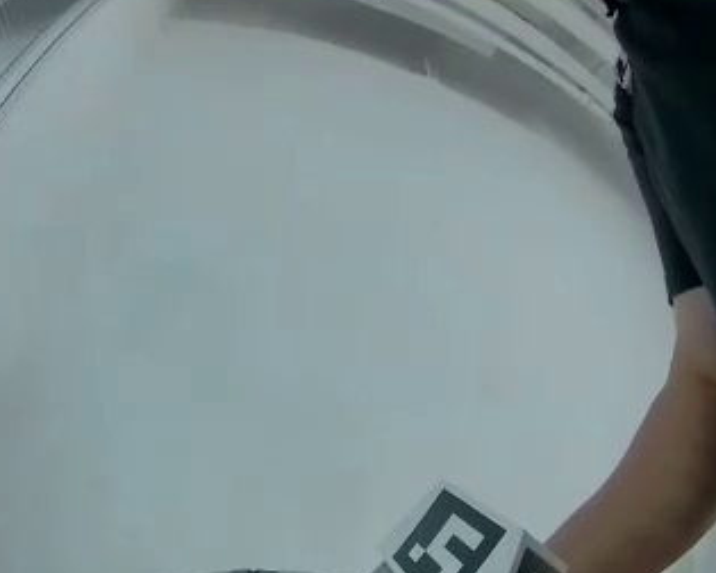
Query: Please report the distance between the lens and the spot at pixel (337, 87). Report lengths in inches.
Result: 48.6
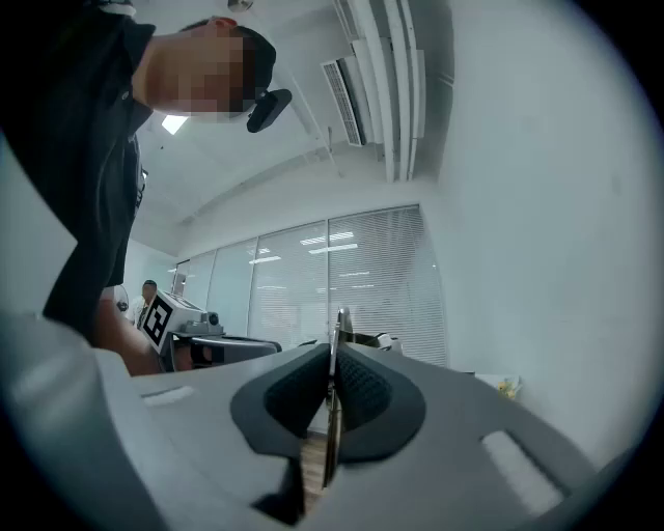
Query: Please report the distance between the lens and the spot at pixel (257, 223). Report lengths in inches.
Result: 87.3
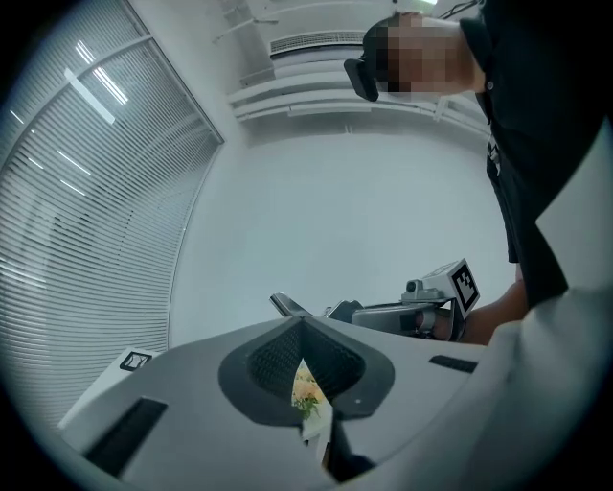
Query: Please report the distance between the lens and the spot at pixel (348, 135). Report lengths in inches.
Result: 46.9
